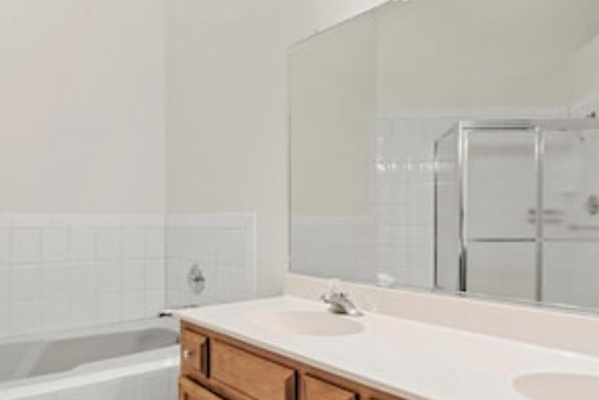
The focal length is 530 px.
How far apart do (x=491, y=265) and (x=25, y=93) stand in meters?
2.31

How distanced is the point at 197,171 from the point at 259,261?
0.72m

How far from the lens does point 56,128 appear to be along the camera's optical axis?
2.71 m

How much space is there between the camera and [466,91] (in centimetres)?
150

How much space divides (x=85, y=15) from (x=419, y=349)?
2474 mm

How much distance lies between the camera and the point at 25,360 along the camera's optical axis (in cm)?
235

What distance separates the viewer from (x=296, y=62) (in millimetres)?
2118

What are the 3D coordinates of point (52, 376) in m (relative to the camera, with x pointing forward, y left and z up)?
(1.95, 0.92, -0.66)

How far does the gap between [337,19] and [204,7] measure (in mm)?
1041

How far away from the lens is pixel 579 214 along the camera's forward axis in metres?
1.26

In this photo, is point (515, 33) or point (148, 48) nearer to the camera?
point (515, 33)

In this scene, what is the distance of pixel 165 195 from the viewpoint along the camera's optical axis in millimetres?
3064

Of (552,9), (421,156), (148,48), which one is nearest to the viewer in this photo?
(552,9)

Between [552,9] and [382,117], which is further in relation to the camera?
[382,117]

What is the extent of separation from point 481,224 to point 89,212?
6.89ft

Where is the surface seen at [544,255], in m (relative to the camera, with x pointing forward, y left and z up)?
(1.31, -0.59, -0.14)

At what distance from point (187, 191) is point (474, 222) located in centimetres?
176

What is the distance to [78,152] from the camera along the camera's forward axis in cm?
279

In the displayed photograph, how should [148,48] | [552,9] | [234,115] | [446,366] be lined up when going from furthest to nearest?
[148,48] → [234,115] → [552,9] → [446,366]

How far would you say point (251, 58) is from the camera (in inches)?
93.5

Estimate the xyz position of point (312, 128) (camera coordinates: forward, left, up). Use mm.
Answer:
(2047, -49, 271)

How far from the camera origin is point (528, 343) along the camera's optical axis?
1.27 meters

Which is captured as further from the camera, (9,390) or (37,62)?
(37,62)
